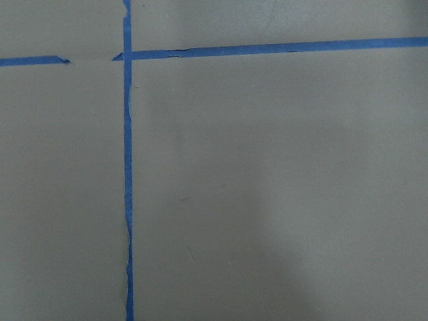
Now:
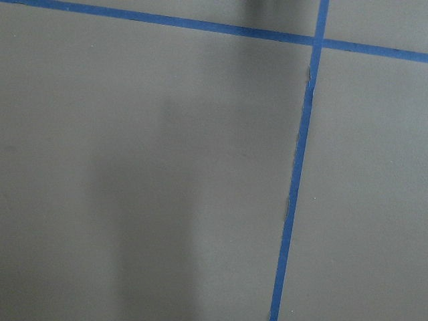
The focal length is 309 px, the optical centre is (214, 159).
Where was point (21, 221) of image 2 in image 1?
[204, 269]
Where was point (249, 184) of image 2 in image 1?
out of view
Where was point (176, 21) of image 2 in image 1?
[336, 44]
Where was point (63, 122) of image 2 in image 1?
[232, 166]
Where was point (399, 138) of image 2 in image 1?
out of view
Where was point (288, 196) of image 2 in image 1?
out of view
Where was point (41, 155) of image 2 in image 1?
[215, 202]
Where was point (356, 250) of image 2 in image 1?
out of view
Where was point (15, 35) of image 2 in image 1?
[172, 88]
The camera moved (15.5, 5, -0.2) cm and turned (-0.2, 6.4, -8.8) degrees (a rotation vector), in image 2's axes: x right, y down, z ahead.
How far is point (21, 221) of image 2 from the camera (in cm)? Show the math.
Same point in image 1: (204, 269)
Lens distortion: small
Without the rotation = (204, 269) rotated by (0.2, -6.4, 8.8) degrees = (152, 264)
Disparity in x = 152 - 21 = 131 px
Pixels from centre = 152 - 214 = -62 px
Depth = (focal length * move right - pixels from centre * move ahead) / disparity = (309 * 15.5 - (-62) * (-0.2)) / 131 = (4789.5 - 12.4) / 131 = 4777.1 / 131 = 36.5 cm
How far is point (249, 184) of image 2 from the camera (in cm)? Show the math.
Same point in image 1: out of view, so can't triangulate
Estimated depth ~ 35.4 cm
